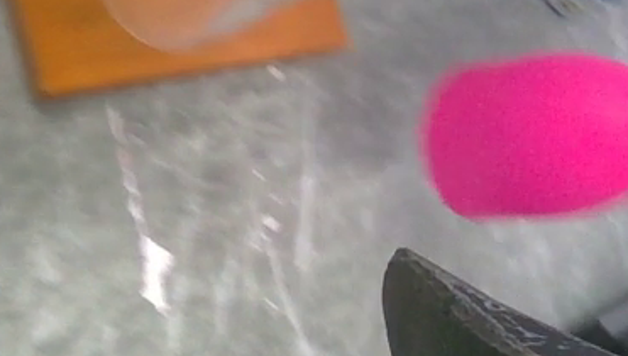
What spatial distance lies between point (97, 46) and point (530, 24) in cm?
42.1

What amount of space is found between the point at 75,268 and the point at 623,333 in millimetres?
470

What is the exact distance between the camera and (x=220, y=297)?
15.59 inches

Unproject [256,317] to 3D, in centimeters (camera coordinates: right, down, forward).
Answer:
(-3.3, 7.8, 40.9)

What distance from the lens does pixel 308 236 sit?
0.445m

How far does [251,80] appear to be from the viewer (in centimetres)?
43.9

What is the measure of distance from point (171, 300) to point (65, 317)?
6.0 cm

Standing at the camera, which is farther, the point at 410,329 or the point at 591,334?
the point at 591,334

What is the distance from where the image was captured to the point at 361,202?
0.479m

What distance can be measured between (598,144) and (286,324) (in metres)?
0.191

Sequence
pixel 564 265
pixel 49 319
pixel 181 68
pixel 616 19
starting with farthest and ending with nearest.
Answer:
1. pixel 616 19
2. pixel 564 265
3. pixel 181 68
4. pixel 49 319

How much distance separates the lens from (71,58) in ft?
1.123

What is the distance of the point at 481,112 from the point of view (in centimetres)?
35.2

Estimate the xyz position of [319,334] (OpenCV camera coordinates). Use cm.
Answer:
(0.1, 9.2, 43.6)

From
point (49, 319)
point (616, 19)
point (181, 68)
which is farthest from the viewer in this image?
point (616, 19)

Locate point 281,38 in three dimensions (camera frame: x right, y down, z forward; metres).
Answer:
(-0.020, -0.083, 0.436)

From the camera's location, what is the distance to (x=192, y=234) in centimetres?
39.1

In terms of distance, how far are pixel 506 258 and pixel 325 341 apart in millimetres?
189

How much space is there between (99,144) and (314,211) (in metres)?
0.144

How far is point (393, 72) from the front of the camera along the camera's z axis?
525 mm

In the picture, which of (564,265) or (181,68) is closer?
(181,68)

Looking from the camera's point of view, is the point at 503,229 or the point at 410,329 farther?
the point at 503,229

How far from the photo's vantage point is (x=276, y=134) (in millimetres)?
444
